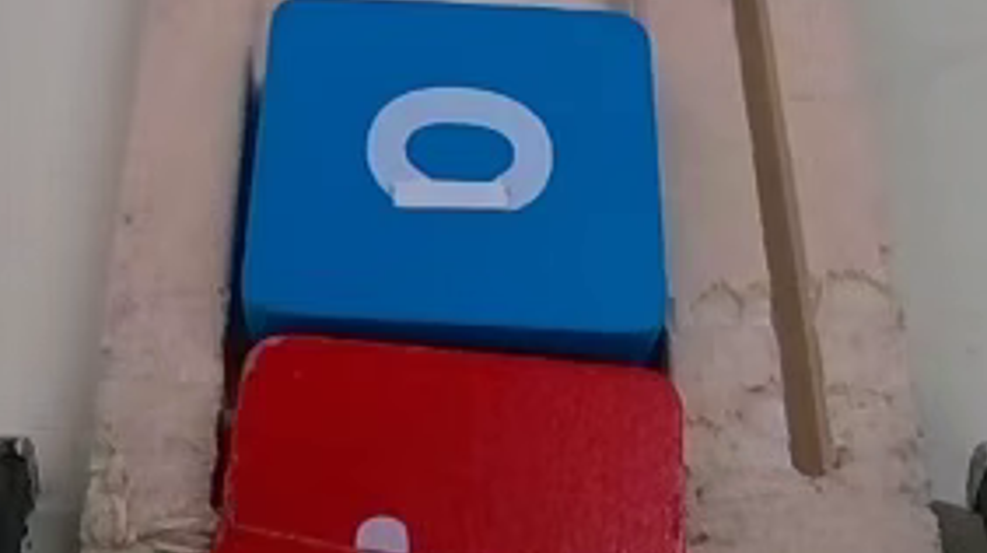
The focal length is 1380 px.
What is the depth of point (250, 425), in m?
0.091
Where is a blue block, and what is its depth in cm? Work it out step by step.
Pixel: (453, 152)
Opposite edges: (252, 164), (661, 187)
Size in the image = sqrt((661 - 252)^2 + (187 - 164)^2) = 410 px
Real size ≈ 3.0 cm
Depth = focal length * real size / size in the image = 1380 * 3.0 / 410 = 10.1 cm
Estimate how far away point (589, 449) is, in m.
0.092
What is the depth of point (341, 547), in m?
0.088
